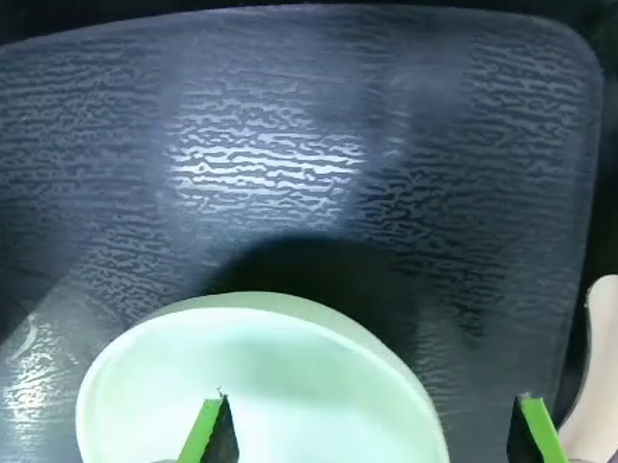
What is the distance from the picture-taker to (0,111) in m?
0.170

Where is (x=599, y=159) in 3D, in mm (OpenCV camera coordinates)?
(94, -25, 146)

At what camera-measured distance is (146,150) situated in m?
0.167

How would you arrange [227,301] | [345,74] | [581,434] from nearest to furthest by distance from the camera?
[227,301] → [345,74] → [581,434]

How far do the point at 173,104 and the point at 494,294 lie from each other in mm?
126

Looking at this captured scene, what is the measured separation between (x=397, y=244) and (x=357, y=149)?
0.111 ft

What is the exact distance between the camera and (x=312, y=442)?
0.164 meters

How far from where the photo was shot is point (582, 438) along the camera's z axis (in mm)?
172

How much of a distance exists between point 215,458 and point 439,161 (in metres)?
0.109

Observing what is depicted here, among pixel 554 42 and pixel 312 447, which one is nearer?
pixel 554 42

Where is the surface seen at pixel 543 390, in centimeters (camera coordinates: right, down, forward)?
(8.9, 6.0, 17.2)

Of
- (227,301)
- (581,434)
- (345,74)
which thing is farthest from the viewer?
(581,434)

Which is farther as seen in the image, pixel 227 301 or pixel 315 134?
pixel 315 134

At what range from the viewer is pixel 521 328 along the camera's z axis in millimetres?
166

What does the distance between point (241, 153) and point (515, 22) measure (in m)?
0.097

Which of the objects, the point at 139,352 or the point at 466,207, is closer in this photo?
the point at 139,352

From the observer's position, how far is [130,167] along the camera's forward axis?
0.555 feet

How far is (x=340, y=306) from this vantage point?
17.2cm

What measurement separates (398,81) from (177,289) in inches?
4.15

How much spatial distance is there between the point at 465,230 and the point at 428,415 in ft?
0.219

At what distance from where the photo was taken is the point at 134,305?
0.603 feet

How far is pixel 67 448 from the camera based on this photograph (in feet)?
0.699

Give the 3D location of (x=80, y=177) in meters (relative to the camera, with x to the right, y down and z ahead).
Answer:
(-0.084, -0.021, 0.173)
